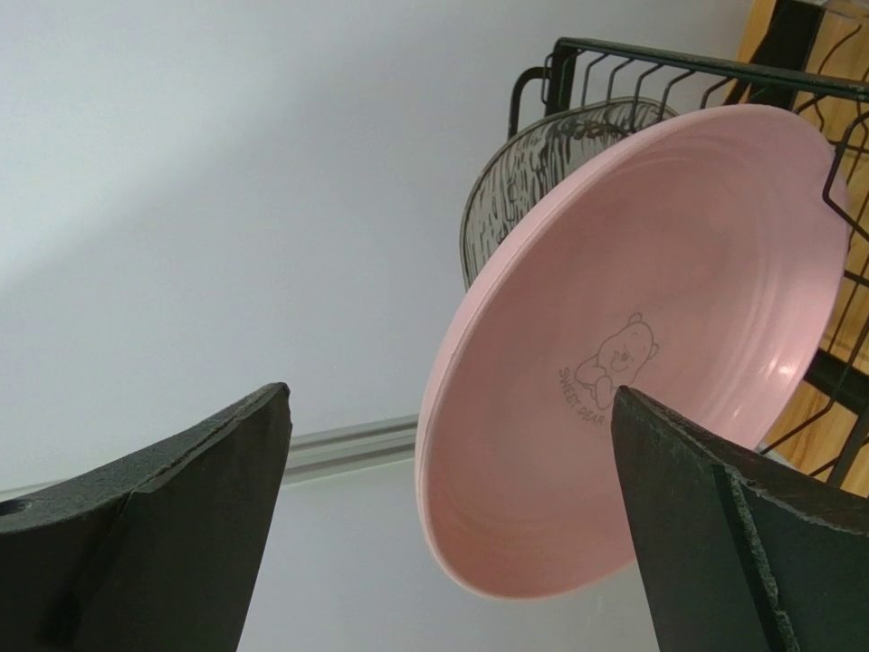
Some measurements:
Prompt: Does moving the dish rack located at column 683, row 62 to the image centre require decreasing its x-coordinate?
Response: Yes.

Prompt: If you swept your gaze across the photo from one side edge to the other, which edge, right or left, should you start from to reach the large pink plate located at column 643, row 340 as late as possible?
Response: Left.

